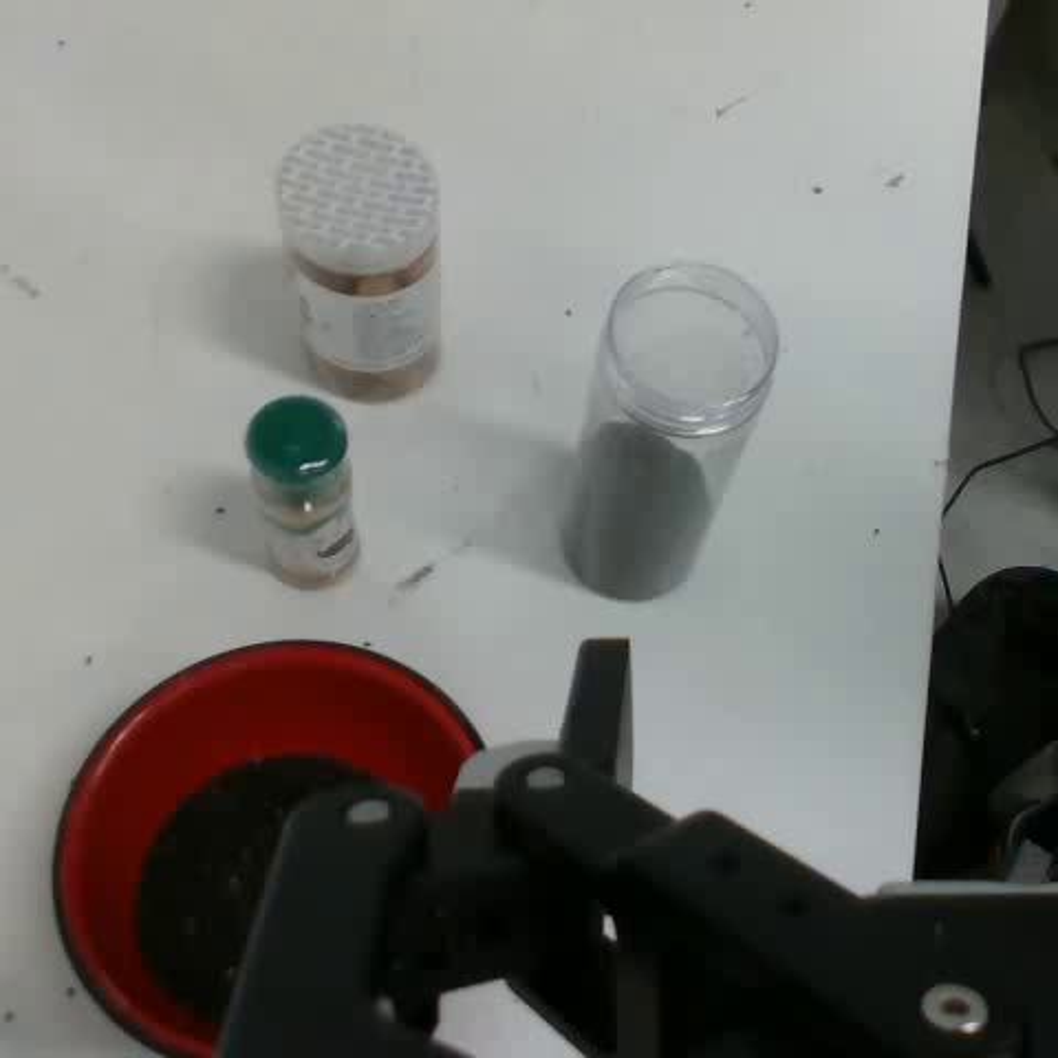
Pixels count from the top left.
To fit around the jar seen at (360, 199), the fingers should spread 5.9 cm.
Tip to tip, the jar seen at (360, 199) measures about 12.6 cm.
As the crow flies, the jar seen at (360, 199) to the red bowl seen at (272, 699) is 20.2 cm.
